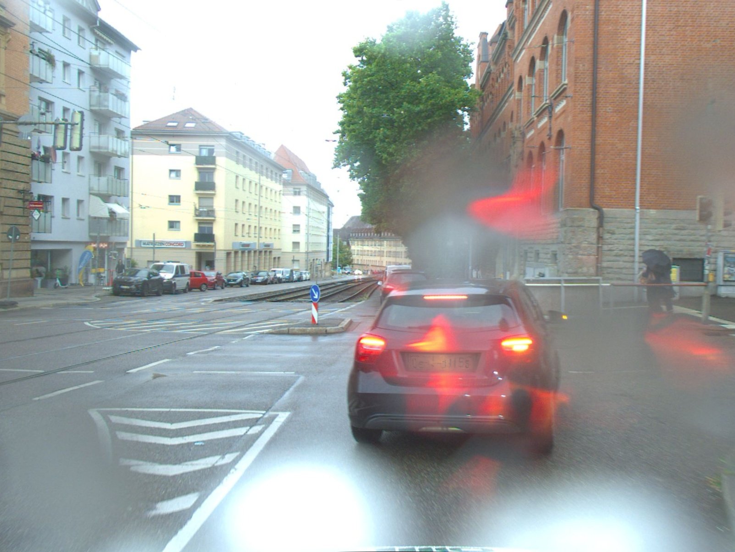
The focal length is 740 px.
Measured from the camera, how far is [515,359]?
574 cm

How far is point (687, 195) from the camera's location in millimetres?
24838

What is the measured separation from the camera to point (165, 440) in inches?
269

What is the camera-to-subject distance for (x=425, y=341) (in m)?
5.87

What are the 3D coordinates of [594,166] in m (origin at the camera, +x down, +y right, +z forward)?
(-3.52, 7.70, 24.82)

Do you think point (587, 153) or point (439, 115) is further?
point (439, 115)

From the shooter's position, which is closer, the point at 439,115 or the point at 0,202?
the point at 0,202

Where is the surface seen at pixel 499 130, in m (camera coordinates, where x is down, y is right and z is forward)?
(-10.26, 9.74, 54.51)

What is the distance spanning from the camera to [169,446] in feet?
21.7

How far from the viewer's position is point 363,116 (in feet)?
182

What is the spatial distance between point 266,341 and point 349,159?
40.1 meters

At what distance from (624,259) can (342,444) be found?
20992 millimetres

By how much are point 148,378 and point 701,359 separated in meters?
8.63

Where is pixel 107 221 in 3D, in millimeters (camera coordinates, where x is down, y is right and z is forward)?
(-3502, -17571, 50940)

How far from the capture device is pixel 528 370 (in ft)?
18.7

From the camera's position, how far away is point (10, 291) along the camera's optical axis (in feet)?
111

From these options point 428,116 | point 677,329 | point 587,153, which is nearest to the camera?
point 677,329

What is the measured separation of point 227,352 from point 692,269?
1778cm

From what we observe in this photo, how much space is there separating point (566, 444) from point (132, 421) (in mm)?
4477

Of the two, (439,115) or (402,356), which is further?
(439,115)

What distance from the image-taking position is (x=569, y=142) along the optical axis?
2577cm

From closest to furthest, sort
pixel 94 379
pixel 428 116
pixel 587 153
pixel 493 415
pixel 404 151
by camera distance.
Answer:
pixel 493 415
pixel 94 379
pixel 587 153
pixel 404 151
pixel 428 116

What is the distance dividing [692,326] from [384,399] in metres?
13.3
